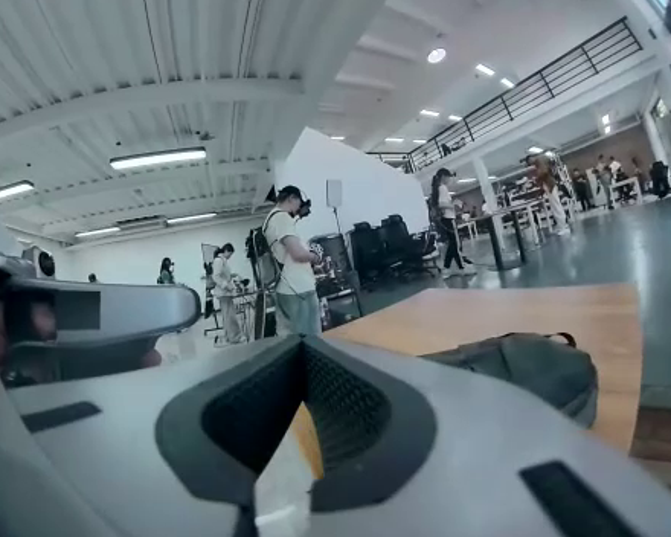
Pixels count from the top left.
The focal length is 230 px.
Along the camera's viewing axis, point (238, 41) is 122.1 cm out.
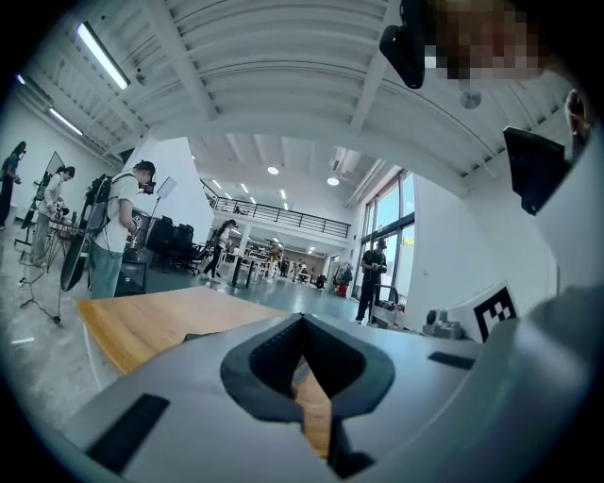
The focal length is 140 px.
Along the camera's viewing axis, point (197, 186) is 399.2 cm out.
